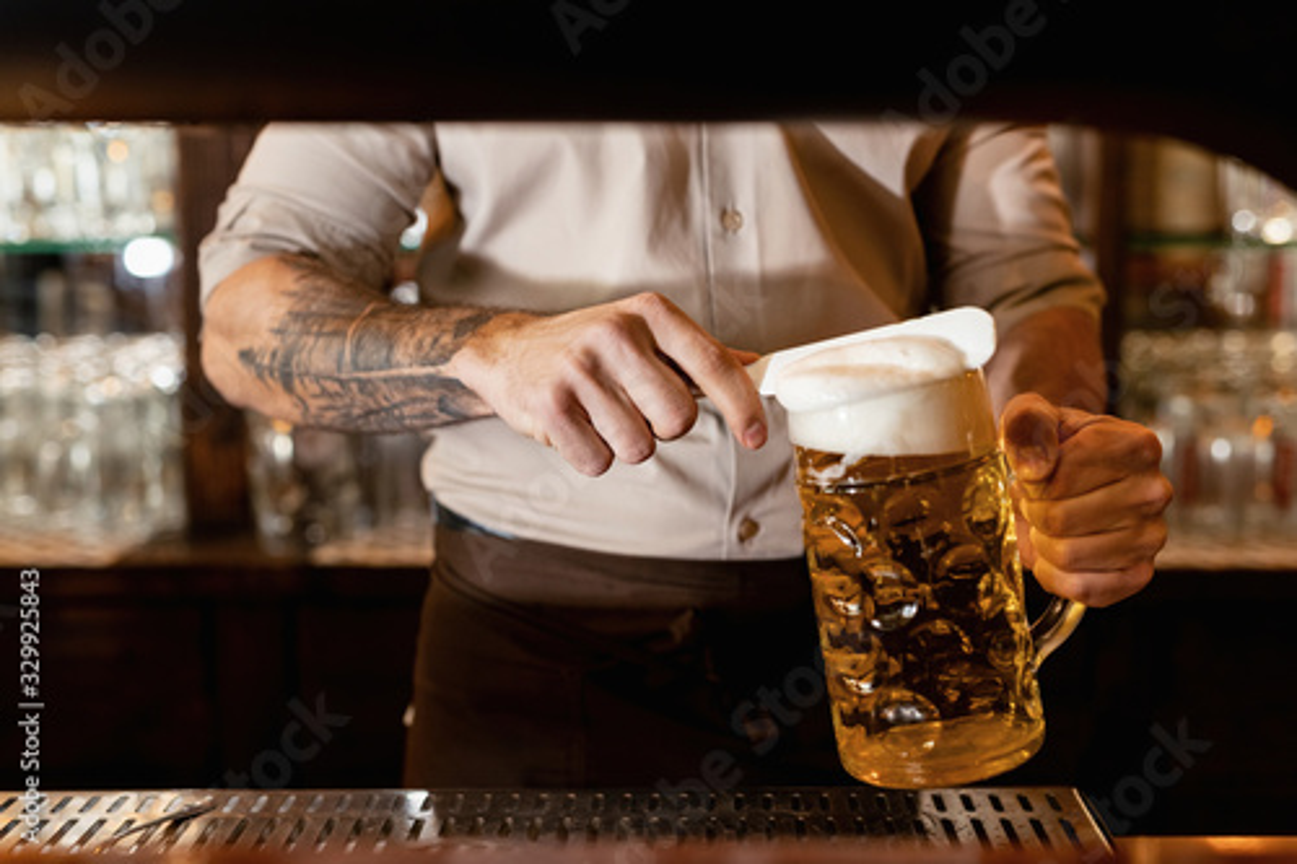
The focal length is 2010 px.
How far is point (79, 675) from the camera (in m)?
1.71
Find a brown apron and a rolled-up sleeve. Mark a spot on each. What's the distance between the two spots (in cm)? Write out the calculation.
Brown apron: pixel (613, 670), depth ≈ 115.0 cm
Rolled-up sleeve: pixel (322, 198), depth ≈ 115.3 cm
Offset across the image ≈ 31.8 cm
Depth offset = 115.3 - 115.0 = 0.3 cm
Distance = √(offset across the image² + depth offset²) = √(31.8² + 0.3²) = 31.8 cm
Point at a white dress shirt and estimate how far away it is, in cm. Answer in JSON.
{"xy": [667, 240], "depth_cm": 114.1}
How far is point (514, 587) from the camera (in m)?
1.17
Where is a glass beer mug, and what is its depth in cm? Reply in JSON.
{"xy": [916, 561], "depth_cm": 86.4}
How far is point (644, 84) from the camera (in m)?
0.64
